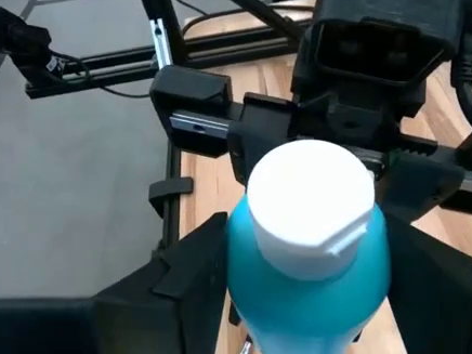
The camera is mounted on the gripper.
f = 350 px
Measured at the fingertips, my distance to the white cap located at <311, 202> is 3.6 centimeters.
